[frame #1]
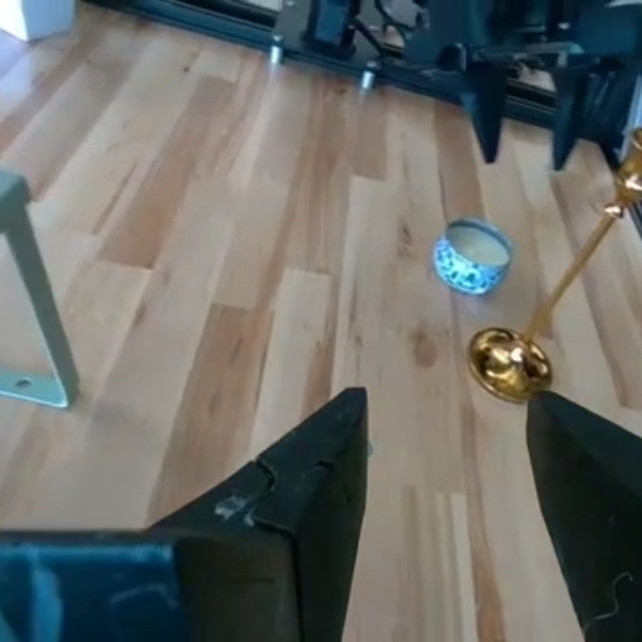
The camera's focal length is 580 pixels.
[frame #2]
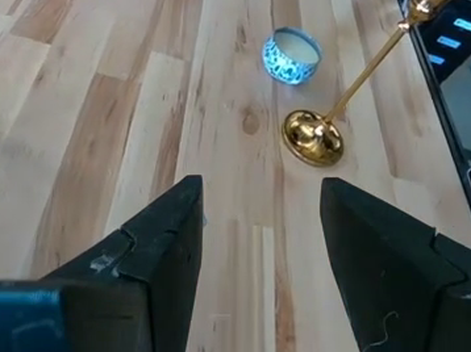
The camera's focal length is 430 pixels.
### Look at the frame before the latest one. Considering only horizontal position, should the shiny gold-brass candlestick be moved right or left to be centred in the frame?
left

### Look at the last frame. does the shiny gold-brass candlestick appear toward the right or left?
right

